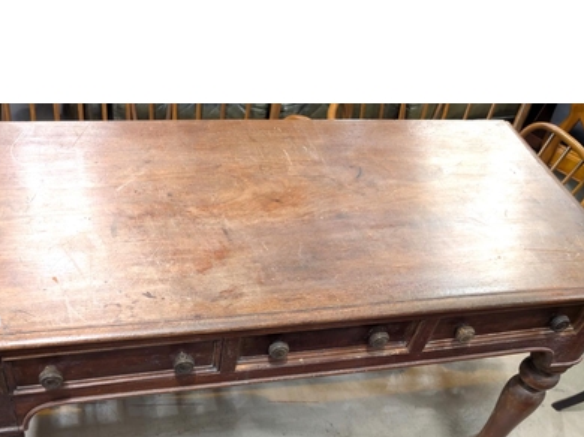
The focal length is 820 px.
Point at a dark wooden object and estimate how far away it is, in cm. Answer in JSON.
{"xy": [246, 265], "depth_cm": 143.0}
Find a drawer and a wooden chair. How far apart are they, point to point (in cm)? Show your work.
Drawer: pixel (113, 364), depth ≈ 137.3 cm
Wooden chair: pixel (560, 153), depth ≈ 240.6 cm
Gap across the image ≈ 125.0 cm
Depth gap = 240.6 - 137.3 = 103.3 cm
Straight-line distance = √(gap across the image² + depth gap²) = √(125.0² + 103.3²) = 162.2 cm
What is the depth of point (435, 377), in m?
2.257
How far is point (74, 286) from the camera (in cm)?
134.8
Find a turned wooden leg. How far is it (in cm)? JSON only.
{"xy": [506, 416], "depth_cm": 176.8}
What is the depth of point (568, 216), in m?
1.646
